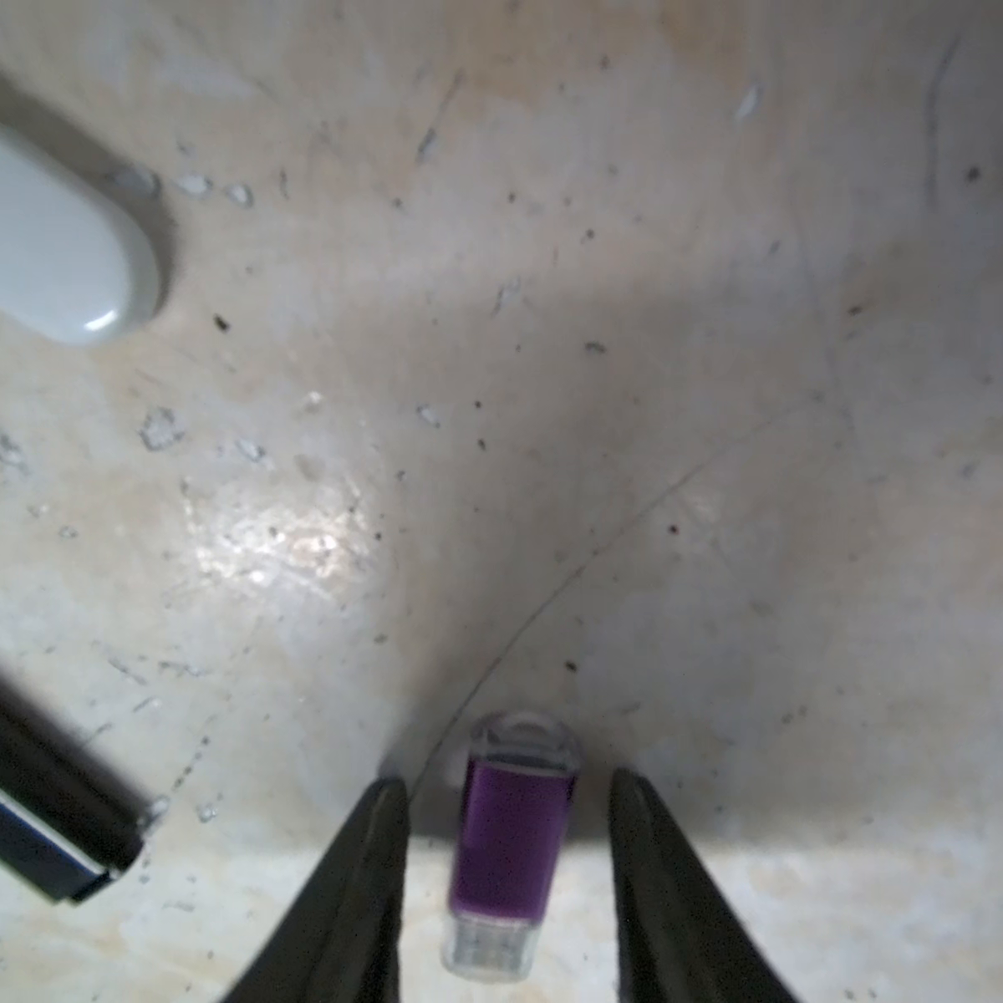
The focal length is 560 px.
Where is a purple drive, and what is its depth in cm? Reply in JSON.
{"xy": [526, 750], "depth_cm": 8.9}
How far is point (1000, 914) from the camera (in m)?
0.10
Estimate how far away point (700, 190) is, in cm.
6.4
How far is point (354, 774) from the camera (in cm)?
9.4
